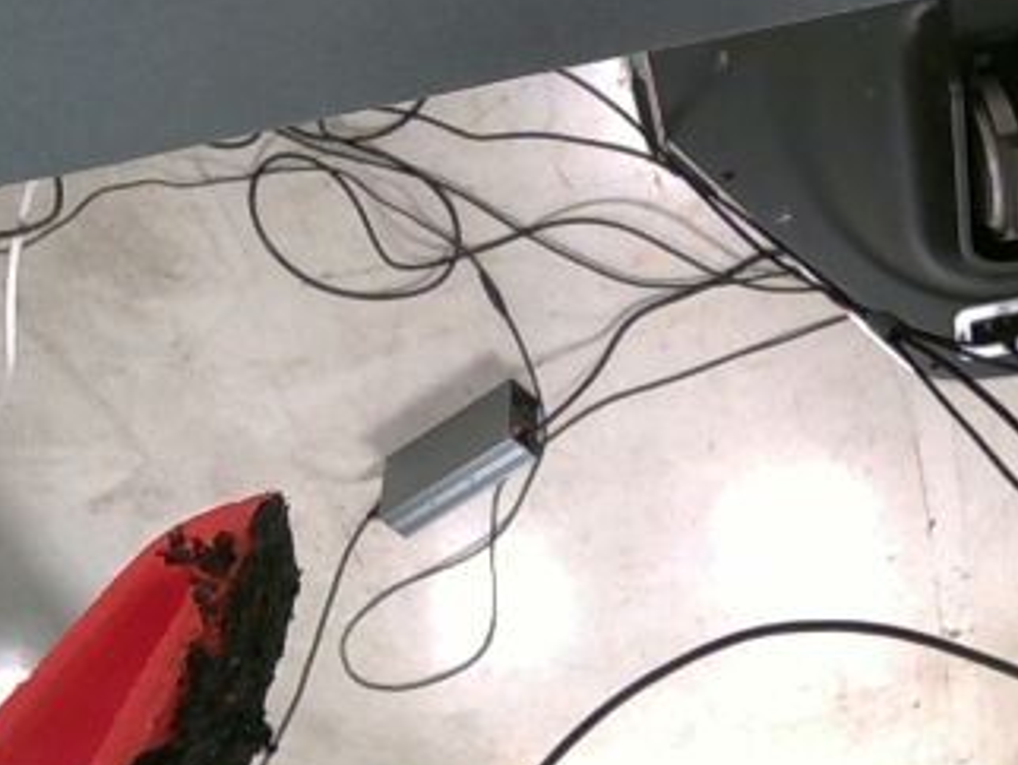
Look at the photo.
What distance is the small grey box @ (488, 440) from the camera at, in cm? Approx. 151 cm
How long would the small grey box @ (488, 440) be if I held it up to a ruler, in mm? Approx. 241 mm
